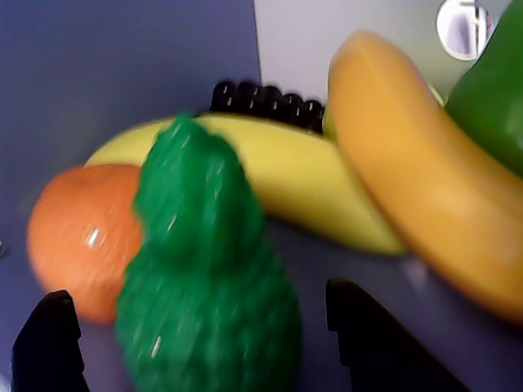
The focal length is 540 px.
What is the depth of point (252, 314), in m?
0.106
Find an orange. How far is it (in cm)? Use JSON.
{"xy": [77, 233], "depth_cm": 15.4}
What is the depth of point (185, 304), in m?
0.104
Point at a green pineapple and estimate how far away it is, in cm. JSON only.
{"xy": [208, 277], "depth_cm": 10.5}
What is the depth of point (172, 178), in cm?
9.6
